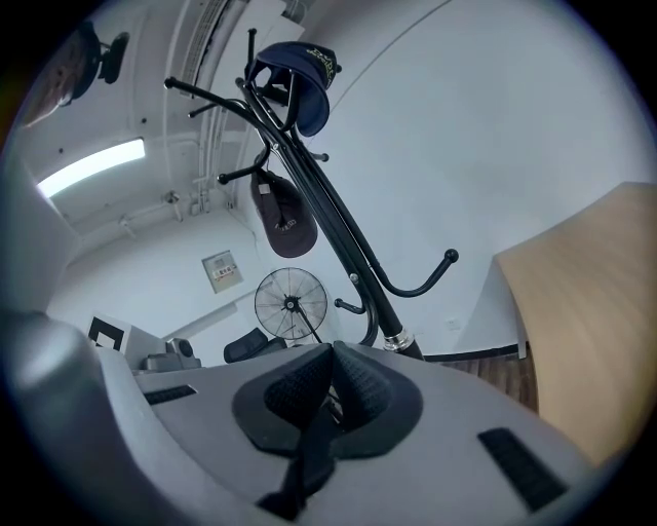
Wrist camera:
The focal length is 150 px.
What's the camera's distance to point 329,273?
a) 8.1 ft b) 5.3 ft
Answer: b
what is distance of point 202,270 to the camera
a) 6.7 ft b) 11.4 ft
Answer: a
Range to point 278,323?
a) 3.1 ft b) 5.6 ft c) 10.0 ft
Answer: b
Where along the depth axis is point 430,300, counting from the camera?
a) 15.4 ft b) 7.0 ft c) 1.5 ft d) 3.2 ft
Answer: d
